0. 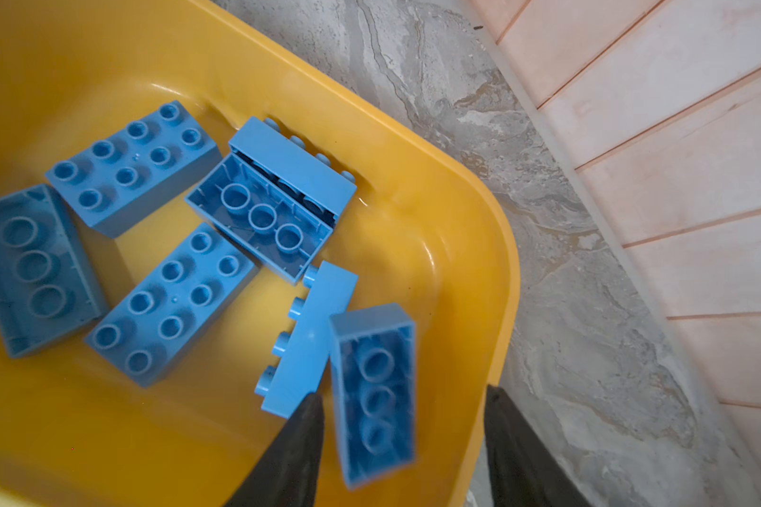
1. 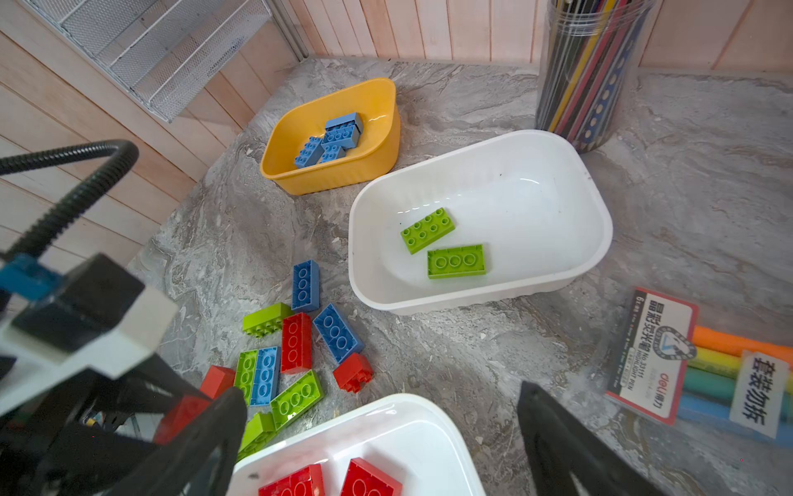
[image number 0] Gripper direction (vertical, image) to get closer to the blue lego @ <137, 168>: up.
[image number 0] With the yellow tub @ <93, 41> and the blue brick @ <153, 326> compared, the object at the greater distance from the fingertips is the yellow tub.
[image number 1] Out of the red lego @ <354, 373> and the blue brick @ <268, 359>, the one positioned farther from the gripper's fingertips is the blue brick.
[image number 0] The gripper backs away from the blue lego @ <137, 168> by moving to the right.
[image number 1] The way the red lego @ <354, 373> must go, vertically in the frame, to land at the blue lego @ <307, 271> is up.
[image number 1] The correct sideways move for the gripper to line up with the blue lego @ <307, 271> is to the left.
